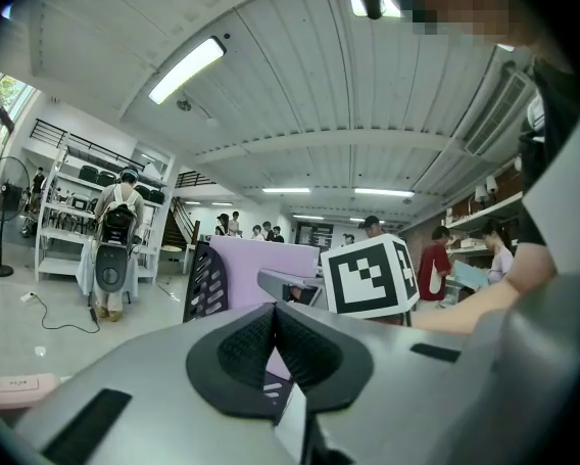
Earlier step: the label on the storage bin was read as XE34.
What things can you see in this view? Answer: Gripper, marker cube, light purple panel, shelves, fan, people, ceiling lights
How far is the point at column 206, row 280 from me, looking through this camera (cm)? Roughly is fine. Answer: 27
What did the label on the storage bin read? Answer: The storage bin's label read XE34.
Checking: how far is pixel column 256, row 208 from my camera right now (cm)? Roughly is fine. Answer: 453
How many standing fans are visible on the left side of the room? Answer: There is one standing fan on the left.
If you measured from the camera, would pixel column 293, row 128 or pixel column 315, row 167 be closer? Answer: pixel column 293, row 128
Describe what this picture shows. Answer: A wide-angle view past a dark gripper shows a cube with black-and-white markers and a light purple panel, with people and shelves in a large white room behind.
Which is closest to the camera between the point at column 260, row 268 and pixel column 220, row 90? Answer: point at column 260, row 268
